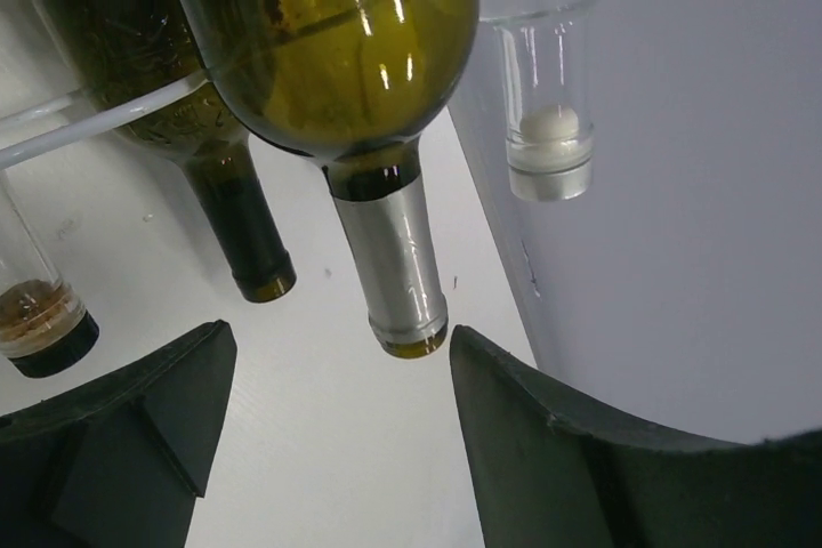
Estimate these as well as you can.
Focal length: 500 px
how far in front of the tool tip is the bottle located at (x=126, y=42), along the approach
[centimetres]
7.8 cm
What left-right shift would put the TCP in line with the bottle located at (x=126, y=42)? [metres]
left 0.071 m
